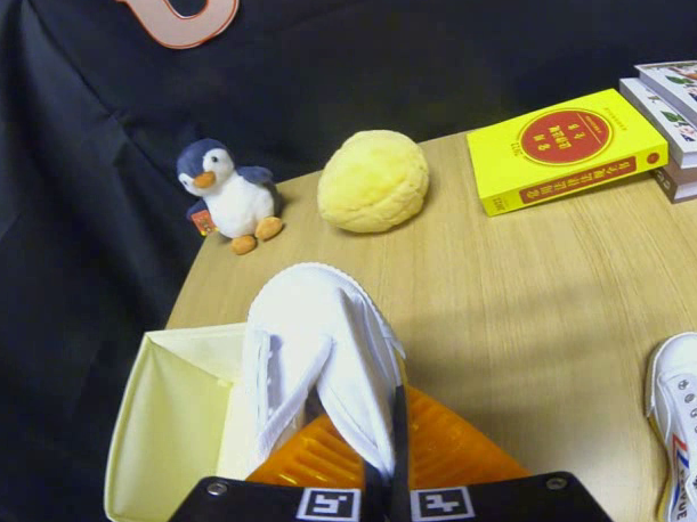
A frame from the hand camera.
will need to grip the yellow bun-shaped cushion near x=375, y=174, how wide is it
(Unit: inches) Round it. 6 inches
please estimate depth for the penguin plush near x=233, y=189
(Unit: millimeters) 574 millimeters
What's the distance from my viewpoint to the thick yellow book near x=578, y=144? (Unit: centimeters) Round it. 43 centimeters
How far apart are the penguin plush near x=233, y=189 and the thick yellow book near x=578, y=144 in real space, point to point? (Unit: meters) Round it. 0.52 meters
